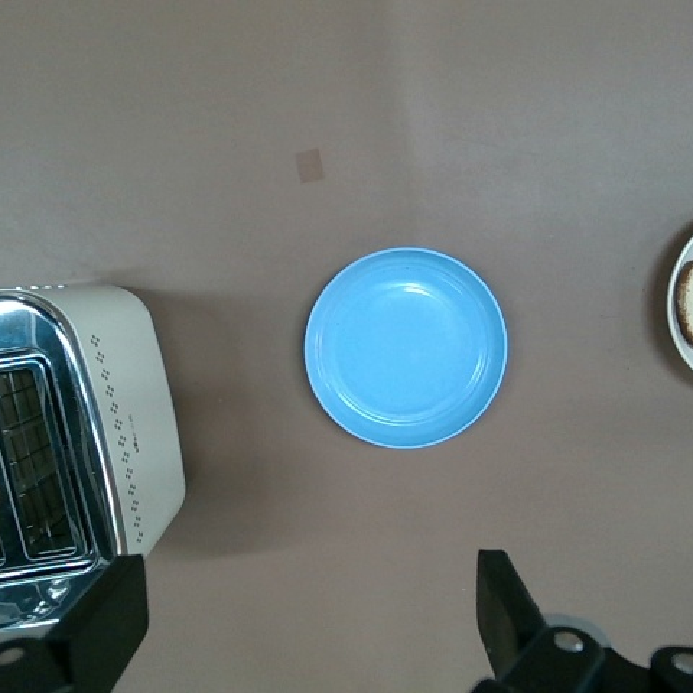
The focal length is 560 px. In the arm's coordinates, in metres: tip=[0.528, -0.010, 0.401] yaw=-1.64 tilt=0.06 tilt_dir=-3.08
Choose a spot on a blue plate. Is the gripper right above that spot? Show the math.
Blue plate: at (406, 335)
Spot straight below the gripper: (337, 354)
Error right in the picture ≈ 0.069 m
Error up in the picture ≈ 0.017 m
Picture right, in the arm's axes = (cos(yaw), sin(yaw)) = (cos(-1.64), sin(-1.64)) = (-0.069, -0.998)
Picture up, in the arm's axes = (-sin(yaw), cos(yaw)) = (0.998, -0.069)
Move = error right × picture right + error up × picture up = 0.069 × (-0.069, -0.998) + 0.017 × (0.998, -0.069) = (0.012, -0.070) m
New position = tip + move = (0.528, -0.010) + (0.012, -0.070) = (0.540, -0.080) m
Length of the move = √(0.012² + (-0.070)²) = 0.071 m
Lined up (within 0.02 m)? 0.071 ≥ 0.02, so no
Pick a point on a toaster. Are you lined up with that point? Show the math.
Toaster: at (52, 367)
Spot straight below the gripper: (337, 354)
Error right in the picture ≈ -0.193 m
Error up in the picture ≈ 0.023 m, after correcting for the viewing angle (in raw pixels, the point is below the landing spot)
Picture right, in the arm's axes = (cos(yaw), sin(yaw)) = (cos(-1.64), sin(-1.64)) = (-0.069, -0.998)
Picture up, in the arm's axes = (-sin(yaw), cos(yaw)) = (0.998, -0.069)
Move = error right × picture right + error up × picture up = -0.193 × (-0.069, -0.998) + 0.023 × (0.998, -0.069) = (0.036, 0.191) m
New position = tip + move = (0.528, -0.010) + (0.036, 0.191) = (0.564, 0.181) m
Length of the move = √(0.036² + 0.191²) = 0.194 m
Lined up (within 0.02 m)? 0.194 ≥ 0.02, so no
